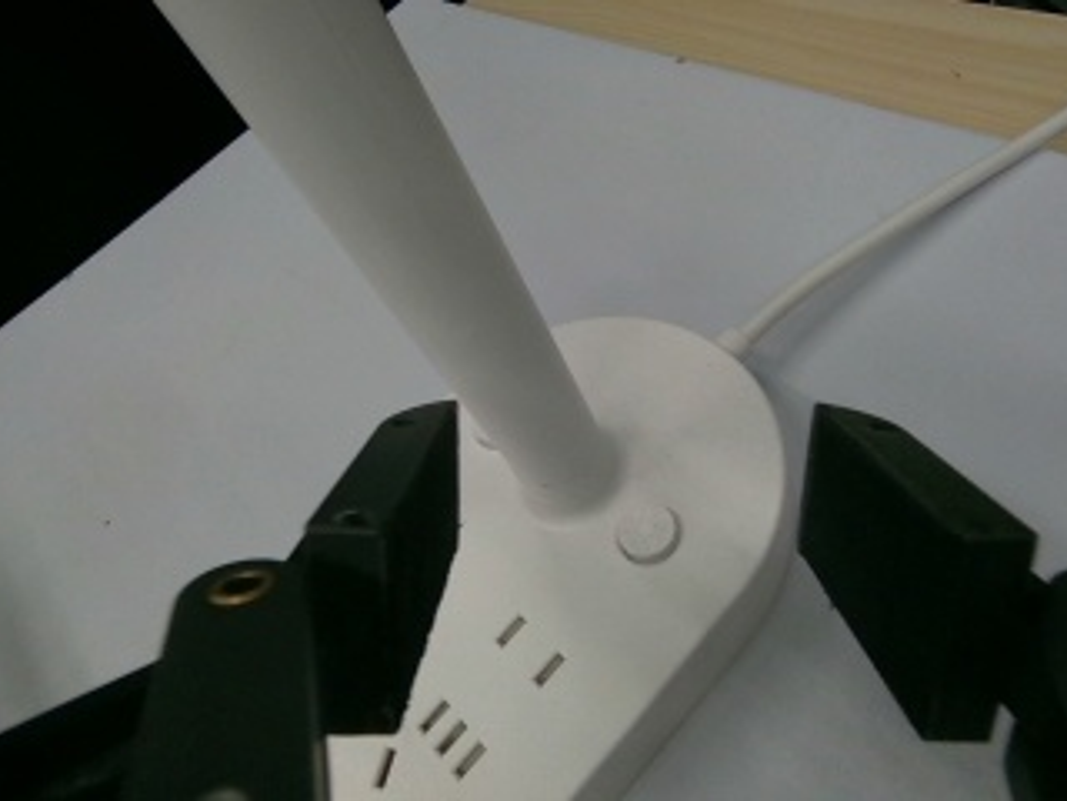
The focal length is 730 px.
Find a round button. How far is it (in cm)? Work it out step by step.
Location: (648, 535)
Opposite edges: (626, 556), (670, 511)
Size in the image = √((670 − 626)² + (556 − 511)²) = 63 px
Real size ≈ 1.4 cm
Depth = focal length × real size ÷ size in the image = 730 × 1.4 ÷ 63 = 16.2 cm
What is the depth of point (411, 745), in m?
0.156
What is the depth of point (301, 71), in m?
0.084
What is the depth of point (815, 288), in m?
0.217
